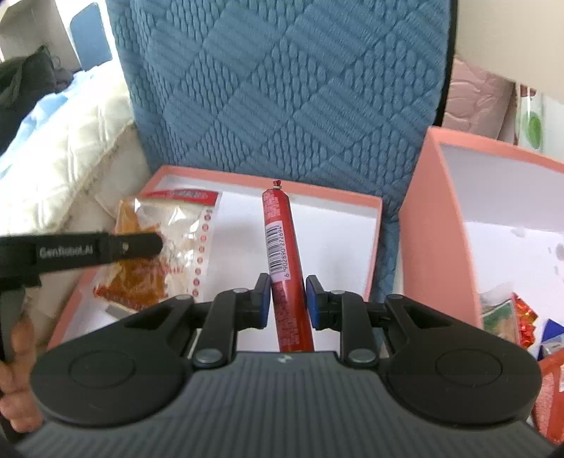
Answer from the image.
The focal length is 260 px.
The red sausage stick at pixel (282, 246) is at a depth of 14.3 centimetres.
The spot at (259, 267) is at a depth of 26.7 centimetres.
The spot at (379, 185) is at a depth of 25.6 centimetres.
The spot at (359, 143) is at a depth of 23.6 centimetres.
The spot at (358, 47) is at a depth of 16.9 centimetres.
